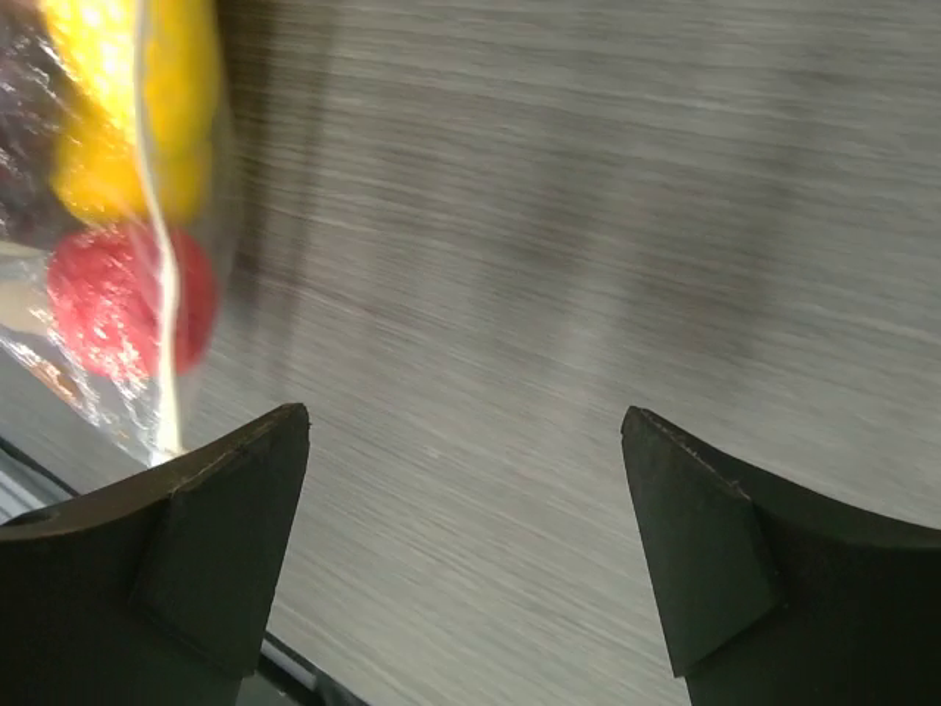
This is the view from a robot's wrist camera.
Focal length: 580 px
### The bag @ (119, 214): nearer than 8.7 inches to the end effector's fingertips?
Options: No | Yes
Yes

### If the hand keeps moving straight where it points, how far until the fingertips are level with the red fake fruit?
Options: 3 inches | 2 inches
3 inches

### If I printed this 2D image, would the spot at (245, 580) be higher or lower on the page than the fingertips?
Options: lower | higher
lower

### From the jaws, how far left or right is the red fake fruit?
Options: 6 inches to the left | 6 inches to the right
6 inches to the left

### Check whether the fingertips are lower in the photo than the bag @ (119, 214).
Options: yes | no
yes

